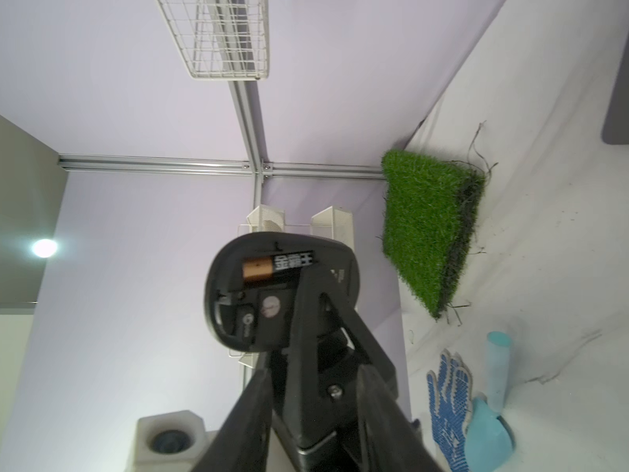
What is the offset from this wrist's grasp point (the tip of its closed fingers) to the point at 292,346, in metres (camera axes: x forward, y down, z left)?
(0.042, 0.005, 0.011)

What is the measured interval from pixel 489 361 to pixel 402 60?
0.461 m

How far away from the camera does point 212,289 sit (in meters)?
0.125

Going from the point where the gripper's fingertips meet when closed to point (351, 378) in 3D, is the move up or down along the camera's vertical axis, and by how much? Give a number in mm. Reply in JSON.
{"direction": "down", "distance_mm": 24}

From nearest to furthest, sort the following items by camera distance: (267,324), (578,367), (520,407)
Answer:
1. (267,324)
2. (578,367)
3. (520,407)

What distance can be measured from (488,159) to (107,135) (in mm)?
829

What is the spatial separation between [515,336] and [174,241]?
2.495 ft

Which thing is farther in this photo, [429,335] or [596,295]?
[429,335]

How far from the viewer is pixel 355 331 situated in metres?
0.151

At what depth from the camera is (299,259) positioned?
0.484ft

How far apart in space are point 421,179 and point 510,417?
0.349 metres

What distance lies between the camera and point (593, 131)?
0.805 ft

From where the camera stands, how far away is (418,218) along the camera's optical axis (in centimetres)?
53.7

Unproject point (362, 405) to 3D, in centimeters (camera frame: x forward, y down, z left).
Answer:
(9.0, 5.3, -1.6)

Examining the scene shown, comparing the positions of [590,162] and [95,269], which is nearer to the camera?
[590,162]

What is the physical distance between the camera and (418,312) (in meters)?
0.591

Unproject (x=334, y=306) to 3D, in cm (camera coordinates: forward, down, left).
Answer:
(14.9, 3.7, -1.1)

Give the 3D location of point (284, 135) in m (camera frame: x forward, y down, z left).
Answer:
(0.668, -0.238, 0.077)

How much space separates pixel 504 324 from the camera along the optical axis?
1.154 ft

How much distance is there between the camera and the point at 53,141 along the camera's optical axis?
2.200 feet

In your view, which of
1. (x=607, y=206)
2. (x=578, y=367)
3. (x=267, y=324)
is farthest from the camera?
(x=578, y=367)

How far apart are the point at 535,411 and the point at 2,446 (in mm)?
1039

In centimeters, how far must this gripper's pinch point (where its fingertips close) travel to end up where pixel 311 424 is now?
4.7

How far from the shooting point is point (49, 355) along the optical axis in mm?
650

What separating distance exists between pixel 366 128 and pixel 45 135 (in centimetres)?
80.0

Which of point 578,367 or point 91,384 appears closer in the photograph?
point 578,367

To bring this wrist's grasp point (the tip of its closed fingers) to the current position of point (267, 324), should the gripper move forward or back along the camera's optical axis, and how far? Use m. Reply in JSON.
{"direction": "forward", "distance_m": 0.038}
